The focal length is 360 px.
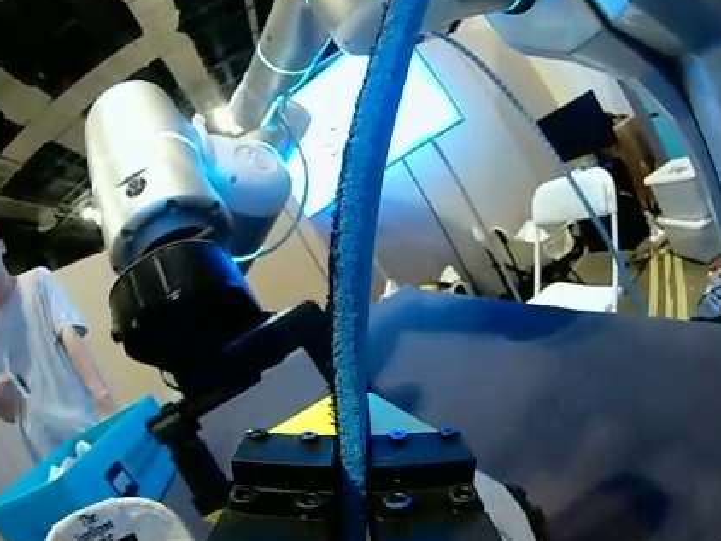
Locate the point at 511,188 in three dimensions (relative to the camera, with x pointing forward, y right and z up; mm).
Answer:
(2264, 1031, 551)

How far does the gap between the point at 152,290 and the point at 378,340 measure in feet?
1.980

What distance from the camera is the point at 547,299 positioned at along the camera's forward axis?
3.835ft

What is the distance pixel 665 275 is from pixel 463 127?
1.557 meters

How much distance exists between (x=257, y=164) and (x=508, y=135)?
7.742ft

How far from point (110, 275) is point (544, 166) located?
3.303 meters

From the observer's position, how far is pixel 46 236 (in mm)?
4234

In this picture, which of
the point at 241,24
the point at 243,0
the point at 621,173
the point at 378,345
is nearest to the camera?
the point at 378,345

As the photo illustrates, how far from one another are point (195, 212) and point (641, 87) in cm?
60.6

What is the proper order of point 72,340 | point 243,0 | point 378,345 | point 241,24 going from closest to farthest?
point 378,345, point 72,340, point 243,0, point 241,24

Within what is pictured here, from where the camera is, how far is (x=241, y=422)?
0.641 m

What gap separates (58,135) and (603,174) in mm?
5178

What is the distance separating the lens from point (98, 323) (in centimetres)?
205.2

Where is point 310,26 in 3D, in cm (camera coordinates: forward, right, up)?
(36.0, -6.0, 29.4)

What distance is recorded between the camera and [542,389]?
0.288 metres

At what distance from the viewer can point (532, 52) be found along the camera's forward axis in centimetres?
44.1

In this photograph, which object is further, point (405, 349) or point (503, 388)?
point (405, 349)

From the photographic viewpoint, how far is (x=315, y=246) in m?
2.310

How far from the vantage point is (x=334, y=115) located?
180.2 centimetres

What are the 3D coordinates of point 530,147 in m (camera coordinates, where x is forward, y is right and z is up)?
(2.264, 1.215, 0.865)

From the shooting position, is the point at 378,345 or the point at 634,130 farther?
the point at 634,130

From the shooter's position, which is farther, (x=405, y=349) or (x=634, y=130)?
(x=634, y=130)

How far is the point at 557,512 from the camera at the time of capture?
0.525 ft
